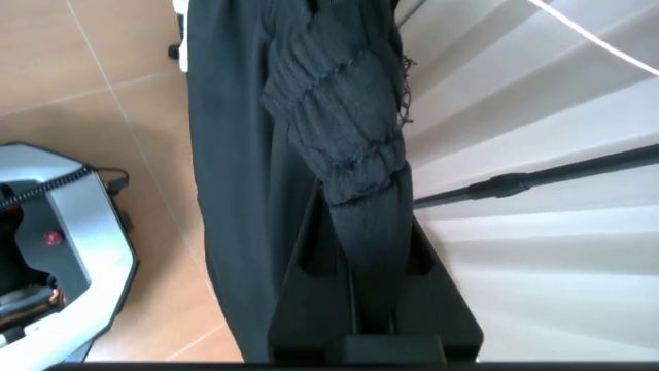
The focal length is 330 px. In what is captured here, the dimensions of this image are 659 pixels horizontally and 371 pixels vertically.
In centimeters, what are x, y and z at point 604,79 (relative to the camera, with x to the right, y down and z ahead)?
(53.1, -20.5, 62.7)

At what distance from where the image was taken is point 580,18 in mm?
613

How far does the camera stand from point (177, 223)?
3.286ft

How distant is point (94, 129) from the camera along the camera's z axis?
949mm

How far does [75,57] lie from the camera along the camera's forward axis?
95.3 cm

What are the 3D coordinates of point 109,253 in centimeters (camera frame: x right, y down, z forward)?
(-48.4, 14.7, 72.5)

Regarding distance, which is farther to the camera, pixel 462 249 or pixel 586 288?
pixel 462 249

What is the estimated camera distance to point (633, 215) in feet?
2.108

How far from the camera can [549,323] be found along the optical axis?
93.3cm

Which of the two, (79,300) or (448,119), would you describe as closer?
(79,300)

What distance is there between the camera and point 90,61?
96.7 centimetres

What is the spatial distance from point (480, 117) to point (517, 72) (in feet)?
0.545

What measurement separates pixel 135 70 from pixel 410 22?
2.770 ft

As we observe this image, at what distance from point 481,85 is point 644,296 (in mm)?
585

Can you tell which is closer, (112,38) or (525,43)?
(525,43)

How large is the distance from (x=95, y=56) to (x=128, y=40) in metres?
0.106

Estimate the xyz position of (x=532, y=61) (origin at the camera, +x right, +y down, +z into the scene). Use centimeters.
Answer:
(45.3, -27.7, 72.5)

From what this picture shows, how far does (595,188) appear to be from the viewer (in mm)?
678

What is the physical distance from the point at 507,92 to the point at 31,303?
1200mm

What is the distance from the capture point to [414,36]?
3.171ft

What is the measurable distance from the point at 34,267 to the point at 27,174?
0.203 metres
